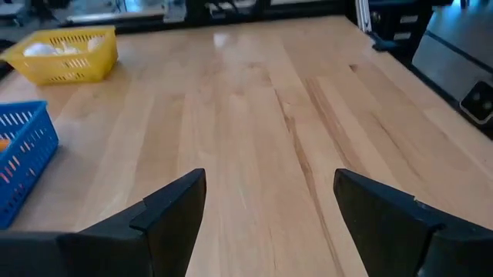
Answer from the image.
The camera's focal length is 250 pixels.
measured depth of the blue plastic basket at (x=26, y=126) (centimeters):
26.1
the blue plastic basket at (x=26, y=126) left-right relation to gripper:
left
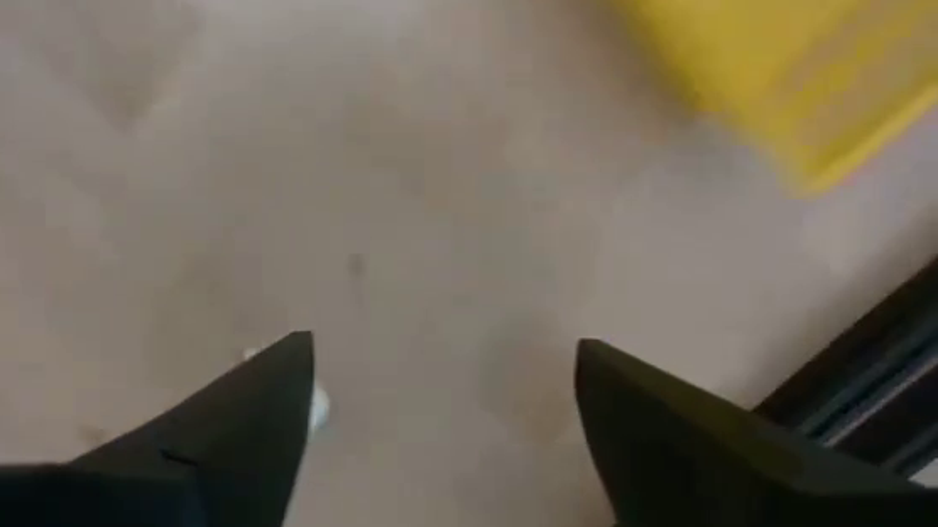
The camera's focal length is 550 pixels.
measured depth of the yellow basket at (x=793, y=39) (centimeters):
19.8
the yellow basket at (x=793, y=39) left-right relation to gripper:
right
